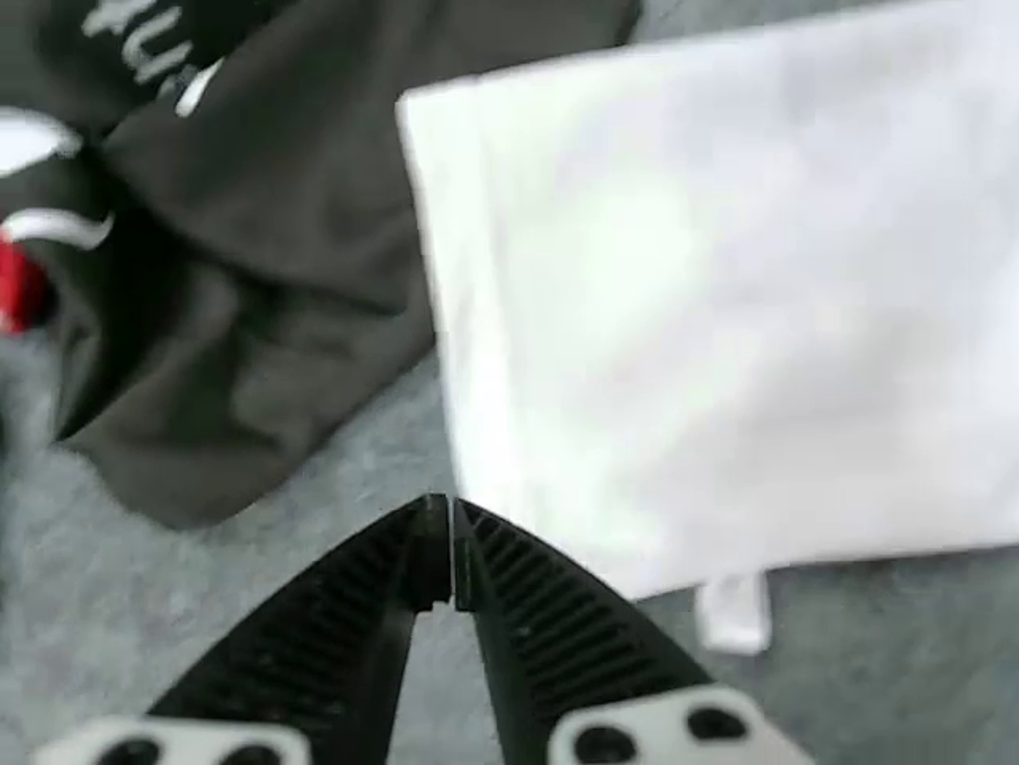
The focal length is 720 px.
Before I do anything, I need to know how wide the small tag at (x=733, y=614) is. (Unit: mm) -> 20 mm
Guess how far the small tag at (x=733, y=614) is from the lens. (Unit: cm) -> 19.8 cm
